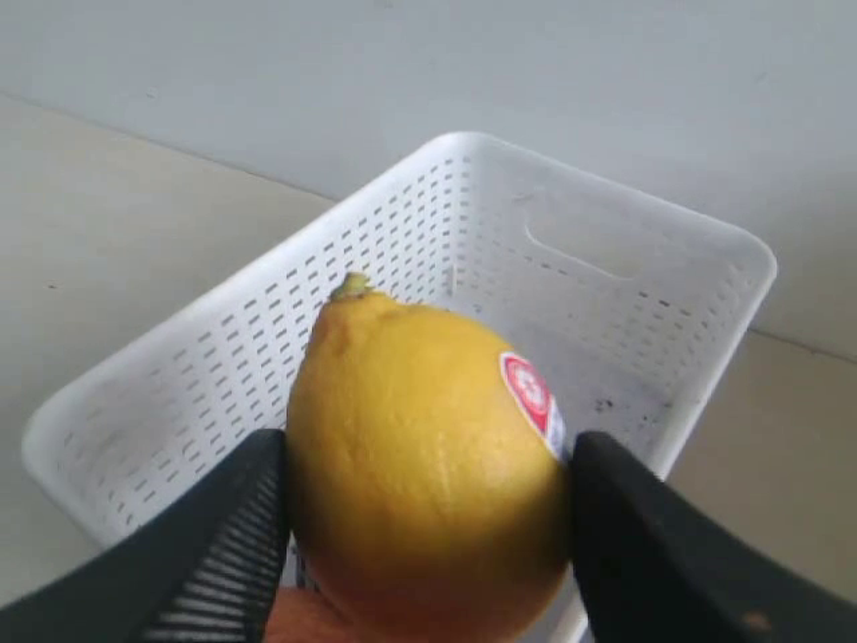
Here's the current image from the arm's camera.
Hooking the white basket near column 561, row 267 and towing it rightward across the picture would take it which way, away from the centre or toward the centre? Away from the centre
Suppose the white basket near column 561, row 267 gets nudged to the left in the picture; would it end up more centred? Yes
